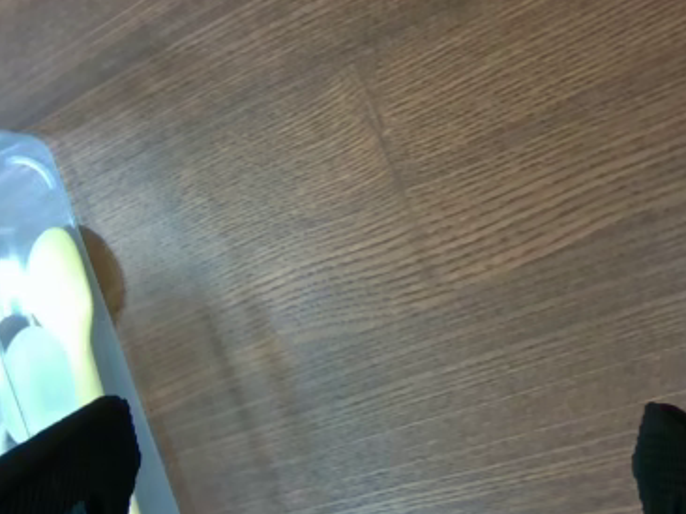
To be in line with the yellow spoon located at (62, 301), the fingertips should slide 0.15 metres left.
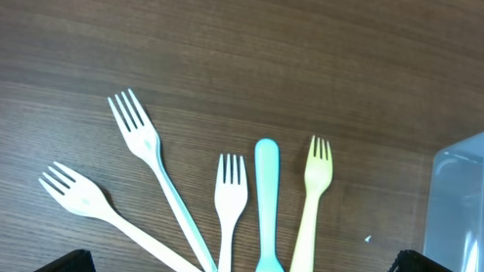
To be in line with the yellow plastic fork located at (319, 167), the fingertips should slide 0.07 metres right.
